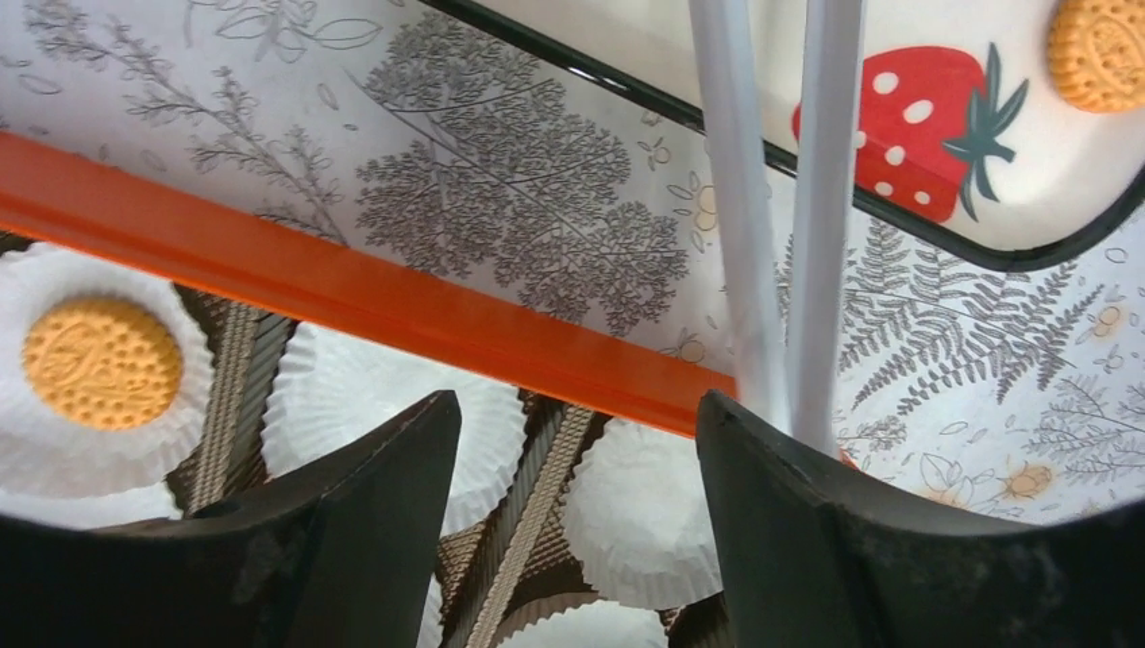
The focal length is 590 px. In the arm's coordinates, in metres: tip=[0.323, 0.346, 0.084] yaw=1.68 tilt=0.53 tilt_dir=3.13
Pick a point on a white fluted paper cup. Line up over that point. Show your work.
White fluted paper cup: at (633, 513)
Where the gripper would land: (568, 353)
Offset right in the image ≈ 0.029 m
Offset up in the image ≈ -0.092 m
Image right, in the arm's axes = (cos(yaw), sin(yaw)) = (cos(1.68), sin(1.68)) = (-0.109, 0.994)
Image up, in the arm's axes = (-sin(yaw), cos(yaw)) = (-0.994, -0.109)
Move = offset right * image right + offset up * image up = 0.029 * (-0.109, 0.994) + (-0.092) * (-0.994, -0.109) = (0.088, 0.039) m
Goal = tip + move = (0.323, 0.346) + (0.088, 0.039) = (0.411, 0.385) m
Length of the move = sqrt(0.088^2 + 0.039^2) = 0.096 m
Lined up already (within 0.02 m)? 0.096 >= 0.02, so no
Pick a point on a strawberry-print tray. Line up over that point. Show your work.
Strawberry-print tray: at (999, 172)
Where the gripper would land: (568, 353)
Offset right in the image ≈ 0.160 m
Offset up in the image ≈ 0.050 m
Image right, in the arm's axes = (cos(yaw), sin(yaw)) = (cos(1.68), sin(1.68)) = (-0.109, 0.994)
Image up, in the arm's axes = (-sin(yaw), cos(yaw)) = (-0.994, -0.109)
Move = offset right * image right + offset up * image up = 0.160 * (-0.109, 0.994) + 0.050 * (-0.994, -0.109) = (-0.067, 0.154) m
Goal = tip + move = (0.323, 0.346) + (-0.067, 0.154) = (0.256, 0.500) m
Length of the move = sqrt((-0.067)^2 + 0.154^2) = 0.168 m
Lined up already (within 0.02 m)? 0.168 >= 0.02, so no
